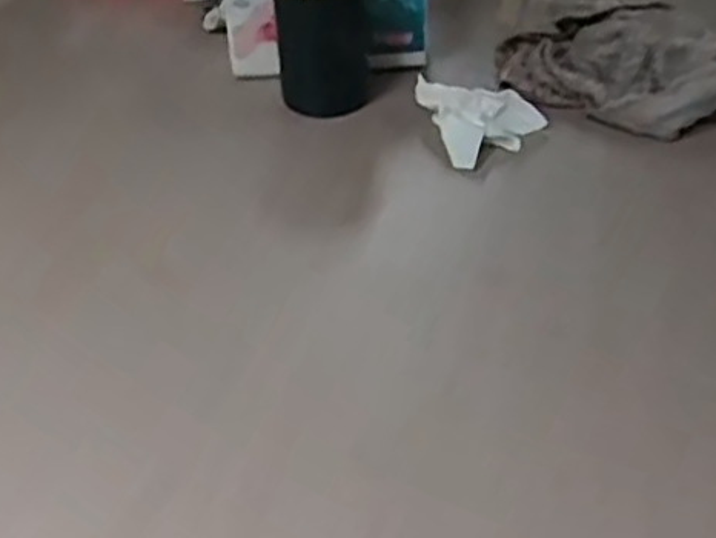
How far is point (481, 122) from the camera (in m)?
0.64
